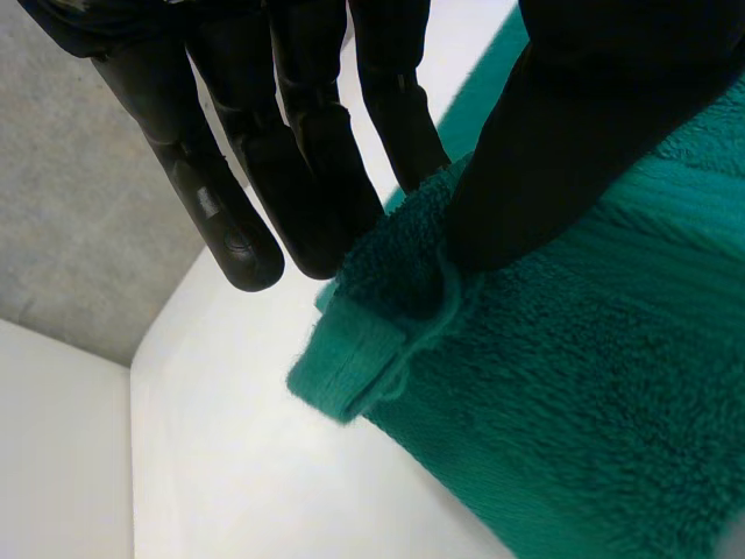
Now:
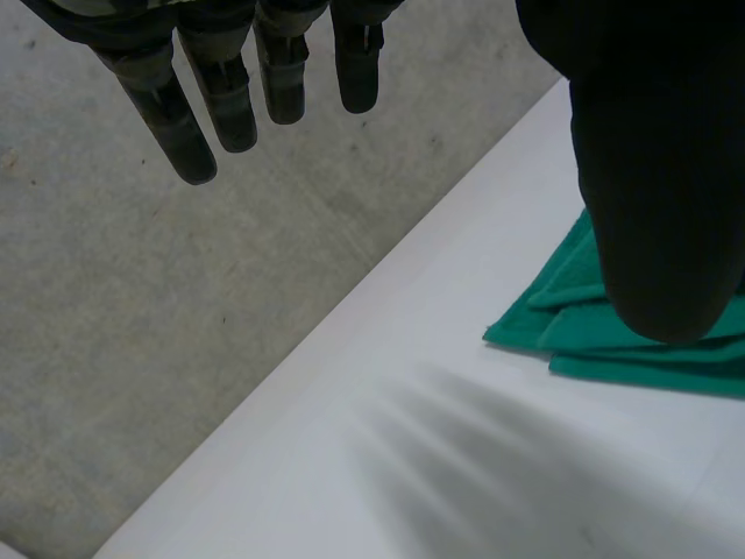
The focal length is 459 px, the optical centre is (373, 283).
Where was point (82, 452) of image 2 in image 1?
[98, 255]
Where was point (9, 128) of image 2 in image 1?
out of view
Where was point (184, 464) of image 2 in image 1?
[201, 255]
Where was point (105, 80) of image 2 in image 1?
out of view
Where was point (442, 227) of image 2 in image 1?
out of view
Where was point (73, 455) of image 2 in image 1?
[91, 259]
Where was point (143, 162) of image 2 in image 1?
out of view
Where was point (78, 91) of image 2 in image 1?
out of view
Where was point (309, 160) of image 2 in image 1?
out of view
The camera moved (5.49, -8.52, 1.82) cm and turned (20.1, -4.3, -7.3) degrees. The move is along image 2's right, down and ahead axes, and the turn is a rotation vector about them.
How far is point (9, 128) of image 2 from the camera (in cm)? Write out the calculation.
Match in image 1: out of view, so can't triangulate
Estimated depth ≈ 53.2 cm
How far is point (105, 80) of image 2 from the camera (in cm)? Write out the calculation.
Match in image 1: out of view, so can't triangulate
Estimated depth ≈ 56.3 cm
